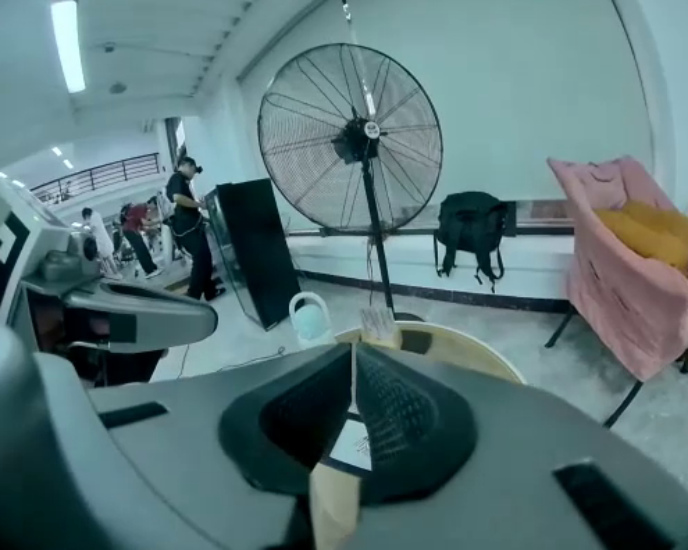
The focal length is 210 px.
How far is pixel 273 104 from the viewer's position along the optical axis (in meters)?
0.592

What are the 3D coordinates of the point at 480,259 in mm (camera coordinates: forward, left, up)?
(1028, -750, 71)

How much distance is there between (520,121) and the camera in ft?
2.375

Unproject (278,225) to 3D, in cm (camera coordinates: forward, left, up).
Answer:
(146.5, 47.8, 35.0)

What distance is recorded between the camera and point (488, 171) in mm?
972

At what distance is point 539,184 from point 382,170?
920 mm

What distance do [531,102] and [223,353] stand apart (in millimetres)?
2530

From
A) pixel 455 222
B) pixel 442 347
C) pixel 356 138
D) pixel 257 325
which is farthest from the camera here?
pixel 257 325

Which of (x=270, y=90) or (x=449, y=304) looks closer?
(x=270, y=90)

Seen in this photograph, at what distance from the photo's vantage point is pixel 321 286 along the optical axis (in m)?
2.007

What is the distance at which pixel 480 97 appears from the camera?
2.579 feet

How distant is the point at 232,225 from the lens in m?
1.247

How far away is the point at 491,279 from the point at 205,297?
2.936 metres

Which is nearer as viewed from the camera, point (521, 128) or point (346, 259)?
point (521, 128)

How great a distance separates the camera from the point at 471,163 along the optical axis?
1.009 metres

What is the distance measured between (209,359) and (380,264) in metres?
1.416

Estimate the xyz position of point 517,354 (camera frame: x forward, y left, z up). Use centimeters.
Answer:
(81.4, -82.0, -41.4)

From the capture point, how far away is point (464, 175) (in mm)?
1070

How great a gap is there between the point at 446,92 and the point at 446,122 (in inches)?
7.56

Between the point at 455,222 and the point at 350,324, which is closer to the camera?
the point at 455,222

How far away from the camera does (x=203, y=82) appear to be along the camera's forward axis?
1.925 meters

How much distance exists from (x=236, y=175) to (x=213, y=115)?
104.2 cm

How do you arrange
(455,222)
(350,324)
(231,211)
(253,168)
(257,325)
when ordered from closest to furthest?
(455,222), (231,211), (350,324), (257,325), (253,168)
